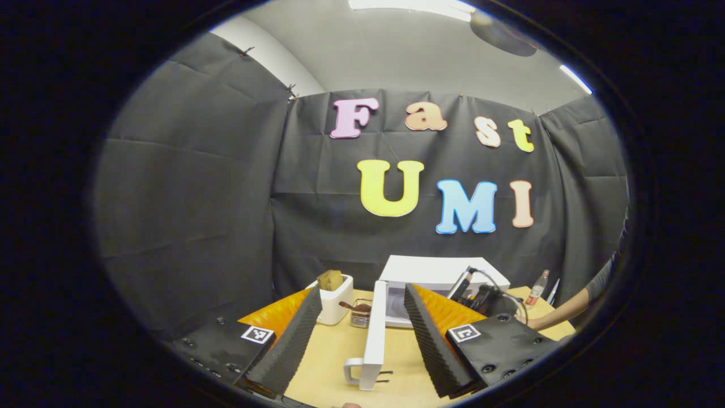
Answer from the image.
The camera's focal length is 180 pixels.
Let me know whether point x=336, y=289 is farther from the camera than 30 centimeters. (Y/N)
Y

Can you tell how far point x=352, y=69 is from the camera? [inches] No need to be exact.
Around 79 inches.

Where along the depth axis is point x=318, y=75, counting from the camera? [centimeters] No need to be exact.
219 centimeters.

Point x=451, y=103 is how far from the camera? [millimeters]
Roughly 963 millimeters from the viewpoint.

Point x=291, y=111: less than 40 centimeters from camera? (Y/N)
N

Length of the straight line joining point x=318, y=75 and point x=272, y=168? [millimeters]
It comes to 2544 millimeters.

